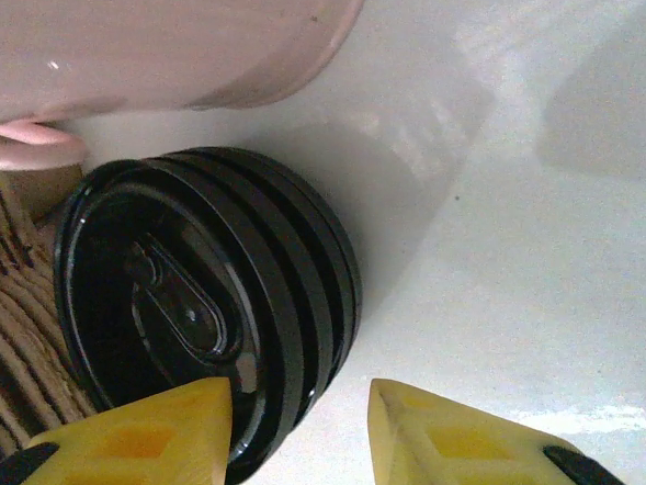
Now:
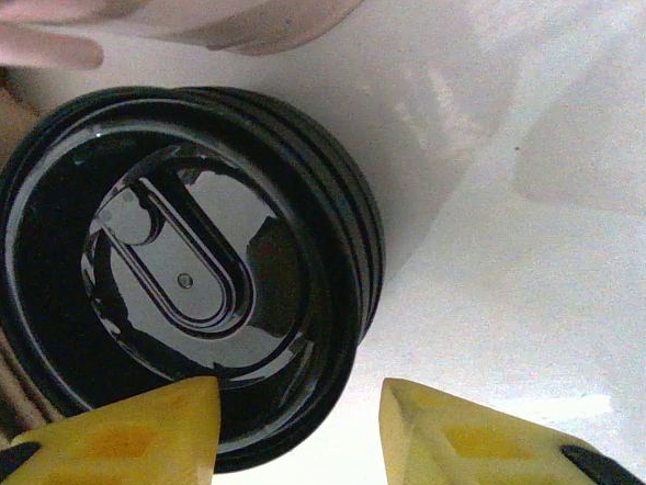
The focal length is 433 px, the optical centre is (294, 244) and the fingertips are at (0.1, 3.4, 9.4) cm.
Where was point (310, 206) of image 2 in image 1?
[262, 251]
